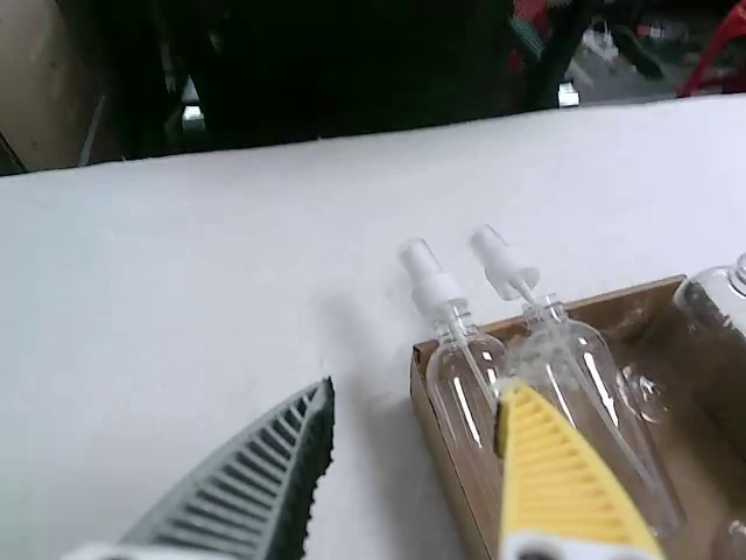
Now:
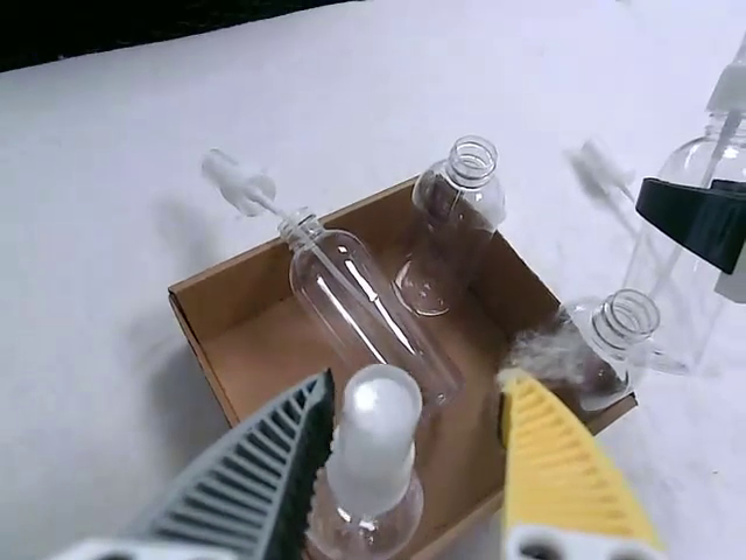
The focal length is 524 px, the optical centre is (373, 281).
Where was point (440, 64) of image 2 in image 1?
[673, 169]
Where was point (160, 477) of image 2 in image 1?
[370, 530]
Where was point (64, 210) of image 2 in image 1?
[311, 260]
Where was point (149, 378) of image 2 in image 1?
[368, 428]
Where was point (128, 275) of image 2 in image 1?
[358, 327]
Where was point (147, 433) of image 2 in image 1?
[362, 481]
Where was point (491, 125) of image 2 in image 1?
[731, 236]
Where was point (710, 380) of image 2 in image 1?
out of view
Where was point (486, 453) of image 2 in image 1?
out of view
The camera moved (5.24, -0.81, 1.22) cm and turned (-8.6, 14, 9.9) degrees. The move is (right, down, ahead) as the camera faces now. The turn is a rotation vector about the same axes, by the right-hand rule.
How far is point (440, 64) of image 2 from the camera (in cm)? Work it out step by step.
In image 1: (673, 169)
Lens distortion: small
Without the rotation = (673, 169) rotated by (8.6, -14, -9.9) degrees = (503, 61)
Parallax in x = 503 - 440 = 63 px
Pixels from centre = 503 - 373 = 130 px
Depth = (focal length * move right - pixels from centre * move ahead) / parallax = (524 * 5.24 - 130 * 1.22) / 63 = (2745.76 - 158.6) / 63 = 2587.16 / 63 = 41.1 cm
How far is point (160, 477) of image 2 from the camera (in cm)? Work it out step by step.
In image 1: (370, 530)
Lens distortion: small
Without the rotation = (370, 530) rotated by (8.6, -14, -9.9) degrees = (279, 451)
Parallax in x = 279 - 160 = 119 px
Pixels from centre = 279 - 373 = -94 px
Depth = (focal length * move right - pixels from centre * move ahead) / parallax = (524 * 5.24 - (-94) * 1.22) / 119 = (2745.76 - (-114.68)) / 119 = 2860.44 / 119 = 24.0 cm
